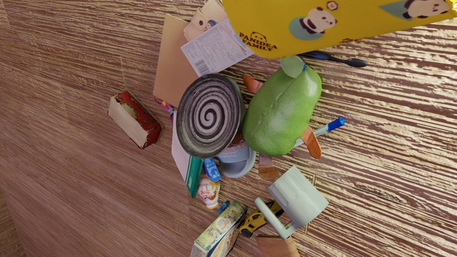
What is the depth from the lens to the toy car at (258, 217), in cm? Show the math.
Opposite edges: (239, 232), (279, 204)
Physical span across the view: about 11.3 cm
Span in pixels = sqrt((279 - 239)^2 + (232 - 204)^2) = 49 px
Focal length: about 330 px
Distance from the camera = focal length * physical span / span in pixels = 330 * 11.3 / 49 = 76.1 cm
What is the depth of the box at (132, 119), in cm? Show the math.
Opposite edges: (112, 96), (156, 142)
Physical span across the view: about 18.3 cm
Span in pixels = sqrt((156 - 112)^2 + (142 - 96)^2) = 64 px
Distance from the camera = focal length * physical span / span in pixels = 330 * 18.3 / 64 = 94.4 cm
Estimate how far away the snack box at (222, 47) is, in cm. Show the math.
Opposite edges: (191, 65), (238, 36)
Physical span across the view: about 11.2 cm
Span in pixels = sqrt((238 - 191)^2 + (65 - 36)^2) = 55 px
Distance from the camera = focal length * physical span / span in pixels = 330 * 11.2 / 55 = 67.2 cm
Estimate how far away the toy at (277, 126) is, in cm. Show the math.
Opposite edges: (297, 56), (265, 180)
Physical span across the view: about 24.6 cm
Span in pixels = sqrt((297 - 265)^2 + (180 - 56)^2) = 128 px
Distance from the camera = focal length * physical span / span in pixels = 330 * 24.6 / 128 = 63.4 cm
